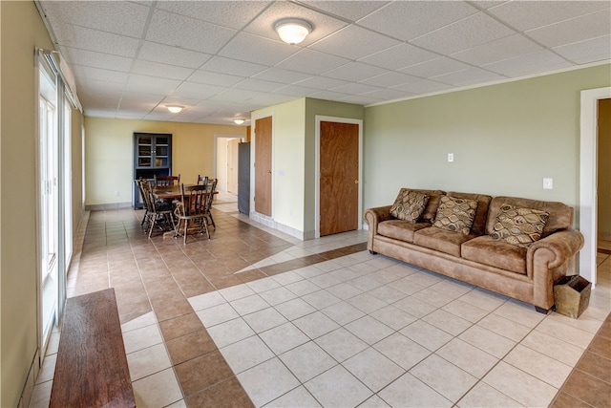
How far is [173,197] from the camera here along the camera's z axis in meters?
5.41

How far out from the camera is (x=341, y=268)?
3969 mm

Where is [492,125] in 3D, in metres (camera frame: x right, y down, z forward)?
(2.45, -1.03, 4.11)

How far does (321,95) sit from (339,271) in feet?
9.31

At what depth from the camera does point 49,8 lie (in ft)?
7.07

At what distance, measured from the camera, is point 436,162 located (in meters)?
4.83

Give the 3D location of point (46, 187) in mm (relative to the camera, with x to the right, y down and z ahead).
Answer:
(-2356, -148, 2854)

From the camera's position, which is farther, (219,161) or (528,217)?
(219,161)

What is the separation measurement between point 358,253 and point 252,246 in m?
1.64

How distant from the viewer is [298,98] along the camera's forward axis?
17.5 ft

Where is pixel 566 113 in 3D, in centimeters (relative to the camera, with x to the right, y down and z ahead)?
(287, -100, 345)

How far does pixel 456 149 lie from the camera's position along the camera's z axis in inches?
179

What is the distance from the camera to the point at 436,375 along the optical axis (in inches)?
79.4

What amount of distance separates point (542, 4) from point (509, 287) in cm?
235

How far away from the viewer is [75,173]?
5.36m

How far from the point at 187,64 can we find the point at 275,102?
8.02 feet

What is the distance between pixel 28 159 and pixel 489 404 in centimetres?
303

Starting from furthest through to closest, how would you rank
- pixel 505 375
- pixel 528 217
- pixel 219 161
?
pixel 219 161, pixel 528 217, pixel 505 375

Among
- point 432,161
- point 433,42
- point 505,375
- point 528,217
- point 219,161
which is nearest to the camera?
point 505,375

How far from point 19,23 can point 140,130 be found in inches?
292

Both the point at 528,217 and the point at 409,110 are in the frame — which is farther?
the point at 409,110

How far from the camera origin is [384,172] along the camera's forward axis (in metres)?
5.71

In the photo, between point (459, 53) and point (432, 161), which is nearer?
point (459, 53)
